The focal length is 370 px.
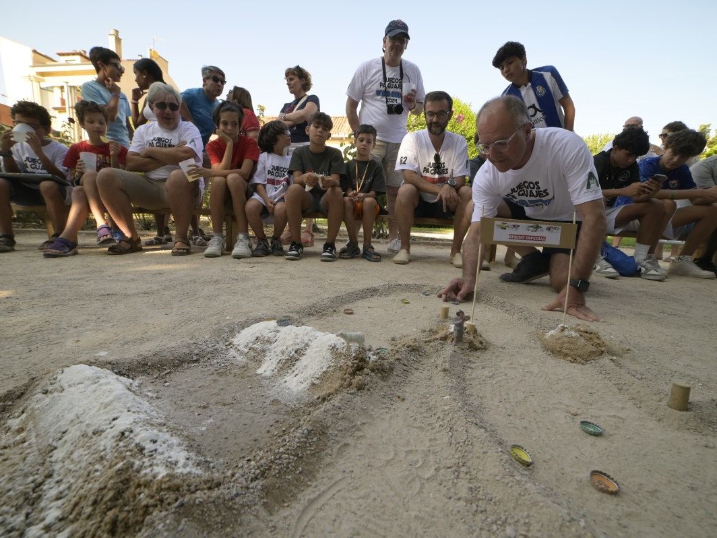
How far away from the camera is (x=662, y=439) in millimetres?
1097

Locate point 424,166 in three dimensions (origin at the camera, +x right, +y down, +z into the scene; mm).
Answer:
(741, -1143, 4096)

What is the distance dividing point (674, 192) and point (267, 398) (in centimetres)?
464

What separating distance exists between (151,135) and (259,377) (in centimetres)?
388

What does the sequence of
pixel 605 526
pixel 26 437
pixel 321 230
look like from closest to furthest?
pixel 605 526 < pixel 26 437 < pixel 321 230

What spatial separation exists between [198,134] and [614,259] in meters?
4.80

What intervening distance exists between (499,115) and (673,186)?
3118mm

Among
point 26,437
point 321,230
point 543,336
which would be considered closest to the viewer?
point 26,437

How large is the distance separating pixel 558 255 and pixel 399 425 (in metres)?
2.32

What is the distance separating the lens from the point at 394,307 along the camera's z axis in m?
2.31

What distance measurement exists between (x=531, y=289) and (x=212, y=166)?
3.60 metres

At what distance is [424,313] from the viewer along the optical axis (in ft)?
7.23

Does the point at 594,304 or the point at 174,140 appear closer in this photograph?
the point at 594,304

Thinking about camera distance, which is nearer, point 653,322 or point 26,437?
point 26,437

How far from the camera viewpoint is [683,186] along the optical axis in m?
3.98

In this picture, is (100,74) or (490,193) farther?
(100,74)

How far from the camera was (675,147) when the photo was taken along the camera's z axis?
146 inches

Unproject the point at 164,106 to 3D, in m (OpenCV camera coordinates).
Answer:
(-2.09, -1.74, 3.99)

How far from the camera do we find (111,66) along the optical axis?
4.48 meters

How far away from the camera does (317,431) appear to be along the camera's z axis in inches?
41.1

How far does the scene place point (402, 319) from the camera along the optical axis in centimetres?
209

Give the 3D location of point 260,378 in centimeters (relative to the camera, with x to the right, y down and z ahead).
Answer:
(-37, 41, 139)

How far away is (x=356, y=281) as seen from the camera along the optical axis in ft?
9.61
